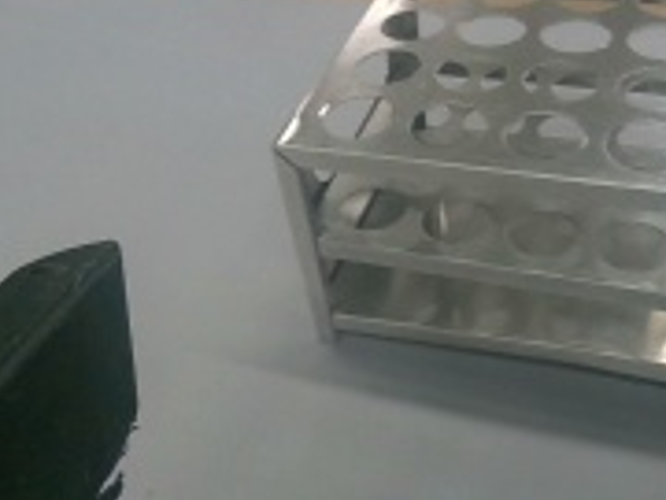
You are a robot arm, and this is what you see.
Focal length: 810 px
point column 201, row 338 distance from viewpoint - 26 cm
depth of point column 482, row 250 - 20 cm
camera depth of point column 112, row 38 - 42 cm
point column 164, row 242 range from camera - 29 cm
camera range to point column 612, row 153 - 18 cm
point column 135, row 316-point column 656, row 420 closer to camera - point column 656, row 420
